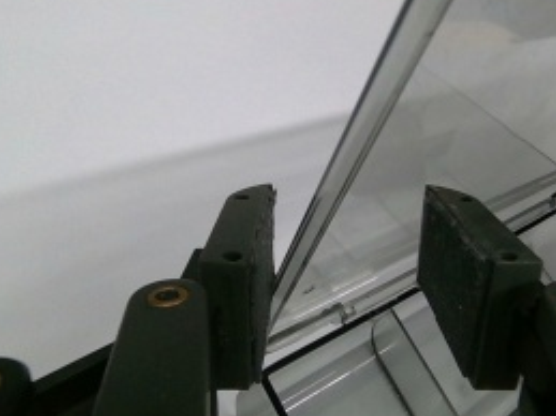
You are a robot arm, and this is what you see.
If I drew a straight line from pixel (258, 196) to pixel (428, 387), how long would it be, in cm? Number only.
12.5
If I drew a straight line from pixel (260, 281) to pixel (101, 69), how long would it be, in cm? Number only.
16.4
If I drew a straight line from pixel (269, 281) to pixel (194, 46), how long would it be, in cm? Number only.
17.6
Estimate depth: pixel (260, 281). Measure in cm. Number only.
9.3
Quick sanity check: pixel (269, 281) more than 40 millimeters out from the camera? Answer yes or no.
yes
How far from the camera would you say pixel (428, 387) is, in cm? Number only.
18.1
